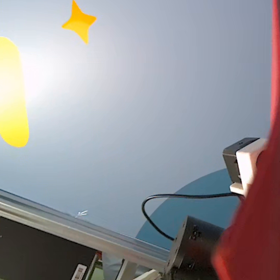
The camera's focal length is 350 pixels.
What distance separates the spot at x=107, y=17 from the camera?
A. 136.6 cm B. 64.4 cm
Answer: B
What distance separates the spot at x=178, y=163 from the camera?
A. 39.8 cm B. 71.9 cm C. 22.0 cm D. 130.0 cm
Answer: B
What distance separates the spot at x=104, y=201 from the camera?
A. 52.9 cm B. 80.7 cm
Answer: B
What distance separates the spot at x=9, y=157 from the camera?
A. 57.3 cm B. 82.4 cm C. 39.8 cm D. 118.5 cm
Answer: B
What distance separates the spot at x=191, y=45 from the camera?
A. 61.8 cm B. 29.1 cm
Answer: A
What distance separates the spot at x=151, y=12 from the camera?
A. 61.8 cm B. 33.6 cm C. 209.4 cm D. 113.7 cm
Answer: A
